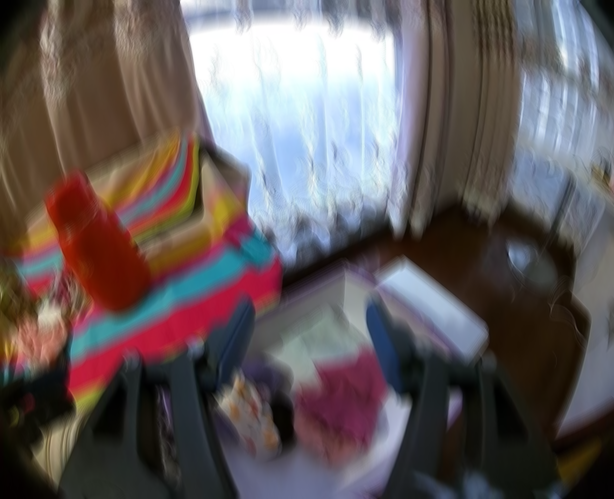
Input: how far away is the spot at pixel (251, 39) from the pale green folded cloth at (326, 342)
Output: Estimated: 85.4 cm.
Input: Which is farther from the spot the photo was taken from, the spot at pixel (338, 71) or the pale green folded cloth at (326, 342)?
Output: That's the spot at pixel (338, 71).
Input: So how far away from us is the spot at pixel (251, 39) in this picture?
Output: It's 54.5 cm away.
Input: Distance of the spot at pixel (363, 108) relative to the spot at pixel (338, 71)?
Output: Close to 21.9 cm.
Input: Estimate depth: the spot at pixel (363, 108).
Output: I'd say 91.7 cm.
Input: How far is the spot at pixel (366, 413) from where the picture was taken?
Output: That's 22.8 cm.
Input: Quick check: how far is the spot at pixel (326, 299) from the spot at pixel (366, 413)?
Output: Somewhere around 18.0 cm.
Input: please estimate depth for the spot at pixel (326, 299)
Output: 35.3 cm from the camera.
